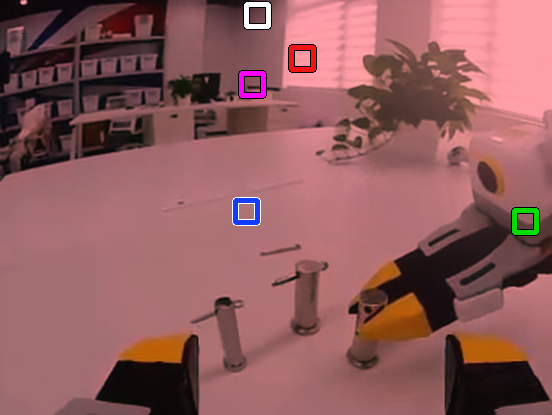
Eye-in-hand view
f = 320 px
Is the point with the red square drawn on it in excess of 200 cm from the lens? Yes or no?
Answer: yes
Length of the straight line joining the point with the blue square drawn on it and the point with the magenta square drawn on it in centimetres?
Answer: 499 cm
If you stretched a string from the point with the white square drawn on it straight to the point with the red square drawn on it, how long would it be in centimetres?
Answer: 154 cm
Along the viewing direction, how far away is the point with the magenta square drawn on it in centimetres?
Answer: 503 cm
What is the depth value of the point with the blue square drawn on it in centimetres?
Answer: 50 cm
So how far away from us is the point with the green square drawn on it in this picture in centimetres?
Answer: 14 cm
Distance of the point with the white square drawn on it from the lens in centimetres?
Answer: 458 cm
